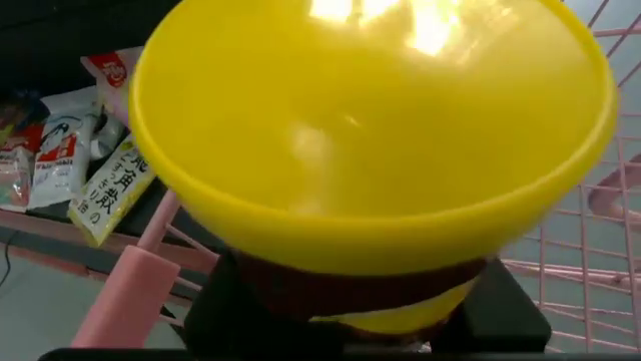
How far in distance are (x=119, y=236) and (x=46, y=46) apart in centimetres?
43.7

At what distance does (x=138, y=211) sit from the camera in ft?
1.556

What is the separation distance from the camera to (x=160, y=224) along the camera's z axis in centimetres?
16.3

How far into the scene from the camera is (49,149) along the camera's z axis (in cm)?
57.1

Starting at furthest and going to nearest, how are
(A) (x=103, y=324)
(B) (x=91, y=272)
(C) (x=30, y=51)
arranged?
(B) (x=91, y=272)
(C) (x=30, y=51)
(A) (x=103, y=324)

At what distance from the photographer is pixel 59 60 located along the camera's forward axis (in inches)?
25.64

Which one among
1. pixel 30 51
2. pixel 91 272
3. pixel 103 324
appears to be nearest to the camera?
pixel 103 324

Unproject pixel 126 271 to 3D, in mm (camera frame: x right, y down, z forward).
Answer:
(-87, 42, 149)

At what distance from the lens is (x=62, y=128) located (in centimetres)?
58.0

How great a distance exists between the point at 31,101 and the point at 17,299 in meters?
0.829

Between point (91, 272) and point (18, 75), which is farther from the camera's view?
point (91, 272)

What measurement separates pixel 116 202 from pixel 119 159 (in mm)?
83

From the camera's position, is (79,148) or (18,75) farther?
(18,75)

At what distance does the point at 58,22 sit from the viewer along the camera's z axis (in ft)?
1.823

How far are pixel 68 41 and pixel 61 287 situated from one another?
886mm

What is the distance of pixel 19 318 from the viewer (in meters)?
1.097

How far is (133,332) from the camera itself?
0.488ft

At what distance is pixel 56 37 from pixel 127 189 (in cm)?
35.6

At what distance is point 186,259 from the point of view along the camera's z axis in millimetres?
430

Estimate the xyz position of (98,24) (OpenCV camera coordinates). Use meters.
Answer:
(-0.357, -0.250, 0.532)

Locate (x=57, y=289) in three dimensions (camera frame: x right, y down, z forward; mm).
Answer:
(-874, 371, 1096)

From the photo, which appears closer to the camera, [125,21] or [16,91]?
[125,21]

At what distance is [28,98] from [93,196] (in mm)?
454
